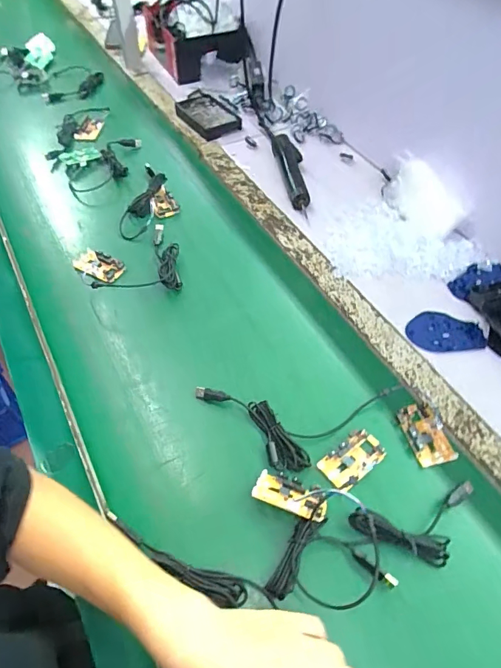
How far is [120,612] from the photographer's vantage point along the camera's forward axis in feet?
0.933

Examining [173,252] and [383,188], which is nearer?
[173,252]

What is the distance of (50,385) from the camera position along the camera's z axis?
0.546m

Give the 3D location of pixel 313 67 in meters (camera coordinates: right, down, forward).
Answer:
(0.153, -0.650, 1.111)

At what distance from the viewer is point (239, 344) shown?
1.900ft

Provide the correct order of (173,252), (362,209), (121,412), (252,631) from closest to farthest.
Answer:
(252,631)
(121,412)
(173,252)
(362,209)

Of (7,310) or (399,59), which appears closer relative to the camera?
(7,310)

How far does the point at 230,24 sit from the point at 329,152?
0.502m

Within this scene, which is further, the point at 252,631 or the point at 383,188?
the point at 383,188

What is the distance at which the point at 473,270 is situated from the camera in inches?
27.85

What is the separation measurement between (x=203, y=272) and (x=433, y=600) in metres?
0.539

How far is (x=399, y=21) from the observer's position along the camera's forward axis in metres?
1.007

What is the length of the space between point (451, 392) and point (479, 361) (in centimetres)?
7.6

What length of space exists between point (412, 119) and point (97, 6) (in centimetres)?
127.6

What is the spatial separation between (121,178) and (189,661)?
84.6 cm

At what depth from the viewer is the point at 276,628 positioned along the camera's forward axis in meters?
0.297

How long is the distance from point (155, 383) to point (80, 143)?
692 millimetres

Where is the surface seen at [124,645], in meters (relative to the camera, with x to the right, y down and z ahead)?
(-0.117, 0.290, 0.332)

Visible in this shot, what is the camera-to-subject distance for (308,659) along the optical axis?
0.283 meters

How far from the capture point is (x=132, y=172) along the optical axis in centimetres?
87.4

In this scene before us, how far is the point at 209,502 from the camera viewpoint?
439mm

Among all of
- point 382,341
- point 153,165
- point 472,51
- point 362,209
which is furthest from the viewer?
point 472,51

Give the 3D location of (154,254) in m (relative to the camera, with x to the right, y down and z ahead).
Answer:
(-0.170, -0.134, 0.722)
